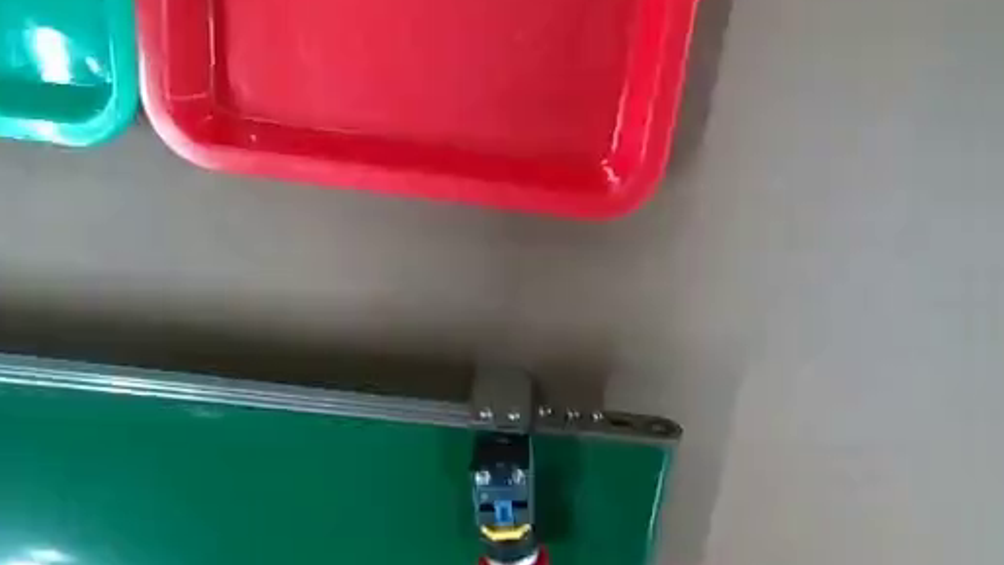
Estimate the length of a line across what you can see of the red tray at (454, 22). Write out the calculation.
Real size ≈ 26.3 cm
Edges: (139, 31), (690, 31)
Size in pixels = 690 − 139 = 551 px
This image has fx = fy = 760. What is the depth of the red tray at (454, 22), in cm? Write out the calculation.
Distance from the camera = focal length × real size ÷ size in pixels = 760 × 26.3 ÷ 551 = 36.3 cm
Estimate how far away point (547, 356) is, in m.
0.46
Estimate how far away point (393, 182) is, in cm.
38.8
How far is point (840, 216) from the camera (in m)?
0.43
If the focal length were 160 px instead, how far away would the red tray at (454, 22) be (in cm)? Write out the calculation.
Distance from the camera = focal length × real size ÷ size in pixels = 160 × 26.3 ÷ 551 = 7.6 cm
